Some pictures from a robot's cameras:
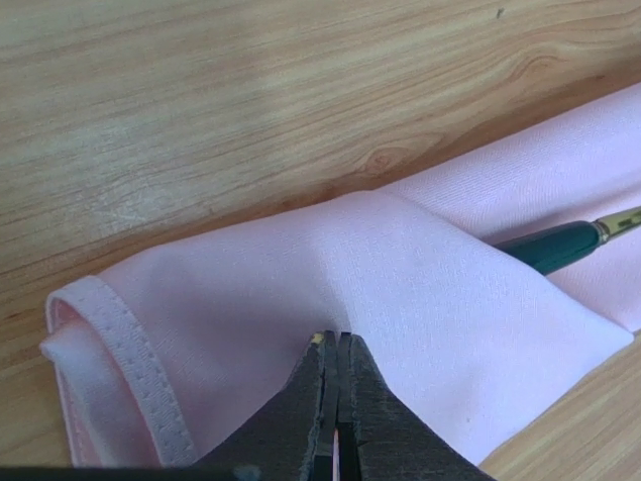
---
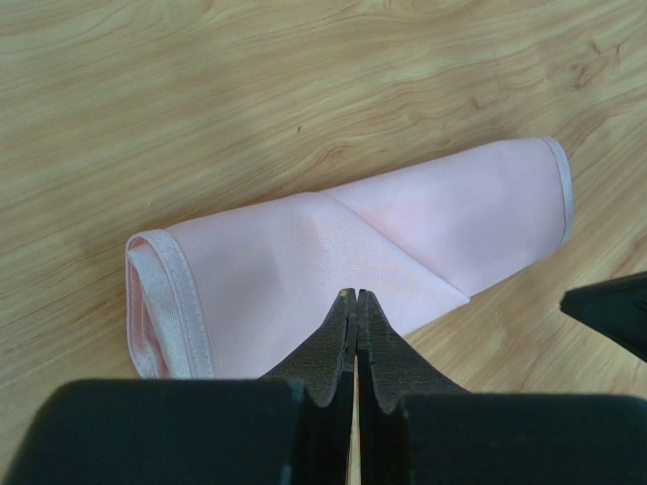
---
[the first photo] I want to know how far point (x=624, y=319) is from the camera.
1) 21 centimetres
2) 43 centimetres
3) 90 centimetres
1)
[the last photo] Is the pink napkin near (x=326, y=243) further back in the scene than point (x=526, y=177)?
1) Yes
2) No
2)
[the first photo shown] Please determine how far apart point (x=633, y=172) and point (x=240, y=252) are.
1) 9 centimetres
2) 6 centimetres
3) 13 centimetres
3)
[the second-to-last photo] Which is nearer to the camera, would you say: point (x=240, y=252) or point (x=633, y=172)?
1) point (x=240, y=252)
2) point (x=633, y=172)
1)
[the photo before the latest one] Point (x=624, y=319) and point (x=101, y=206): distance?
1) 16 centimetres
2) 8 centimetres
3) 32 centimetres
1)
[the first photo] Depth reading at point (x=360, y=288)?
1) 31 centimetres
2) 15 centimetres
2)
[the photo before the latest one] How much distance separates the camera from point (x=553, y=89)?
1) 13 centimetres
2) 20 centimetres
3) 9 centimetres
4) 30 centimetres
2)
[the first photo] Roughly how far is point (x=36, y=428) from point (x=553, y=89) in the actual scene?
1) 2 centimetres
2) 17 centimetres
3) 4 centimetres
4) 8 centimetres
2)
